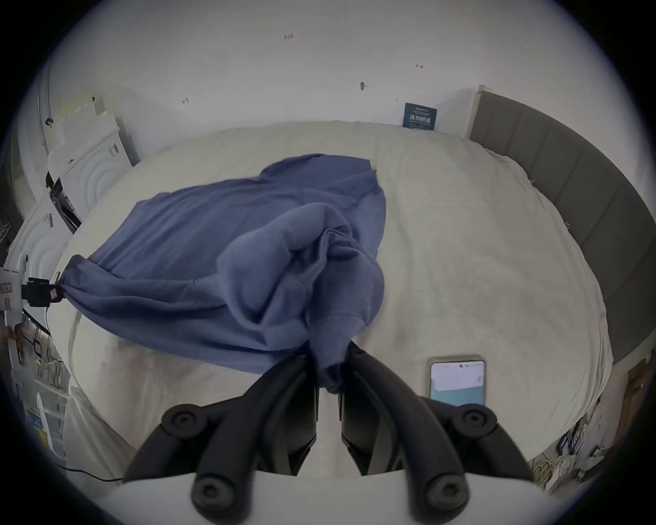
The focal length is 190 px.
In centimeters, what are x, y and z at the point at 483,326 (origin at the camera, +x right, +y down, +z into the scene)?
(18.8, 7.7, 17.5)

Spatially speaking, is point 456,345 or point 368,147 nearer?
point 456,345

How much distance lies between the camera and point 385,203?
303mm

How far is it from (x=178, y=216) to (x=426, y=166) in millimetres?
552

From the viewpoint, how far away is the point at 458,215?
0.941 feet

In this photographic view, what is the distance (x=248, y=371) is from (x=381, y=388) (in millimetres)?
154

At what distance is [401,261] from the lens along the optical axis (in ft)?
0.766

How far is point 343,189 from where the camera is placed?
12.30 inches

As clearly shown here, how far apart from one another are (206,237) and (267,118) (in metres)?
0.899

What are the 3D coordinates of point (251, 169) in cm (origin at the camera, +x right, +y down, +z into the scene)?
(-17.7, -21.7, 39.6)

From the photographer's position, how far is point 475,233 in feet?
0.857

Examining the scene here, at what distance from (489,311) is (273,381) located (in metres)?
0.257

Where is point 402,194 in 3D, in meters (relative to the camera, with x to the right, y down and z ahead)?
(0.134, -0.123, 0.319)

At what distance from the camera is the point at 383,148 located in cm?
46.3

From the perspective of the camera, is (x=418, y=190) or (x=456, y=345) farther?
(x=418, y=190)

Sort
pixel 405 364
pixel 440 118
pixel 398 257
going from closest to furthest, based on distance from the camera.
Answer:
pixel 405 364
pixel 398 257
pixel 440 118

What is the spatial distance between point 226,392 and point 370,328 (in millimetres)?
162

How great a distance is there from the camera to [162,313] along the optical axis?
0.569ft

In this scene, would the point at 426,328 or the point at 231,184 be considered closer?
the point at 426,328

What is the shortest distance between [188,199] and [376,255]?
37.7 centimetres

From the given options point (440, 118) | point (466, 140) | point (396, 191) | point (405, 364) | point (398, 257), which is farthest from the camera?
point (440, 118)

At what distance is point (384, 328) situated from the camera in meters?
0.186

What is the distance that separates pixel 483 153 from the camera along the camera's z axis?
0.492 meters
